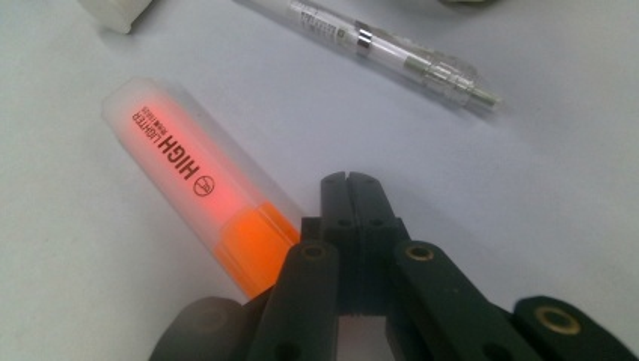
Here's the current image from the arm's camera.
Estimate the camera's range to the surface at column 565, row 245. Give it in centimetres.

around 10.2 centimetres

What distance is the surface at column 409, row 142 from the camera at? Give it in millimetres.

around 121 millimetres

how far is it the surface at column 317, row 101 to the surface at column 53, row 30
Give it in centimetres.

around 14.7 centimetres

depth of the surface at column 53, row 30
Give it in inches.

around 6.6 inches

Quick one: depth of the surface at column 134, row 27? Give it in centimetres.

around 16.1 centimetres

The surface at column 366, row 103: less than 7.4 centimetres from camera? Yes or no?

no

